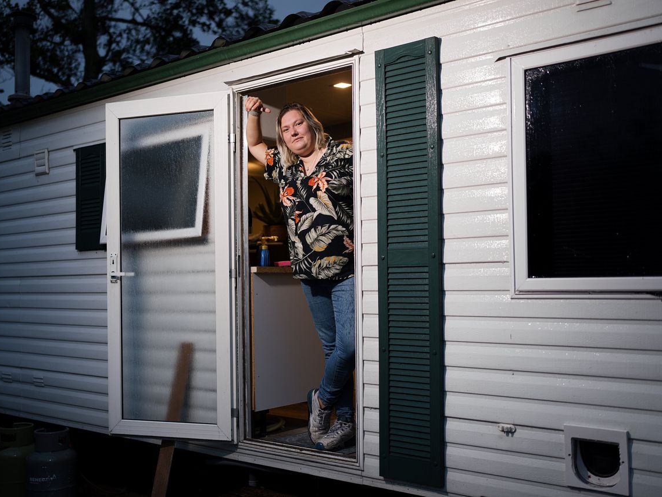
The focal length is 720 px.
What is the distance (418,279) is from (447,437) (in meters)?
0.73

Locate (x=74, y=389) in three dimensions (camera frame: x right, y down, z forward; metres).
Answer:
(-1.81, 0.99, 5.10)

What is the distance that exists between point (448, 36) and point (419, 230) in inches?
35.6

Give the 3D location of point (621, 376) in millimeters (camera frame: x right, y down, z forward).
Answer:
(1146, 506, 2865)

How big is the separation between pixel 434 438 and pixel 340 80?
273 centimetres

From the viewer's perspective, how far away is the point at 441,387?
3310 mm

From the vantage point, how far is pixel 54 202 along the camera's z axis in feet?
17.5

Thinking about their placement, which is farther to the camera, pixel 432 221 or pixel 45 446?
pixel 45 446

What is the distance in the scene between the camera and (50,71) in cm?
1736

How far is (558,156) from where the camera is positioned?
9.96 ft

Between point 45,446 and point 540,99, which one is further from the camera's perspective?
point 45,446

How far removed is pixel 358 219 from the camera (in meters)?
3.62

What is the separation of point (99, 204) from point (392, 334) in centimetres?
250

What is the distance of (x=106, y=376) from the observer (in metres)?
4.87

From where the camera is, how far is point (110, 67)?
17.8m

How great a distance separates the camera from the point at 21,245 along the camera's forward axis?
559 centimetres

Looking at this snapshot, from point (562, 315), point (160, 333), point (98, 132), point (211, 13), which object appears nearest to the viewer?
point (562, 315)

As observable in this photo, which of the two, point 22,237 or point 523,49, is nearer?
point 523,49

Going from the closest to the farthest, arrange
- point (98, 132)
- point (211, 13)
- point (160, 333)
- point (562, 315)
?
point (562, 315)
point (160, 333)
point (98, 132)
point (211, 13)

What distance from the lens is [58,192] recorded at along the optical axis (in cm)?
529

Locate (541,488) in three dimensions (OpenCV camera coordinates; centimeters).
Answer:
(89, 101, 304)

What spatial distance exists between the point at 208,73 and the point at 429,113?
1611 mm

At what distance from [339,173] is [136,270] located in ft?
4.63
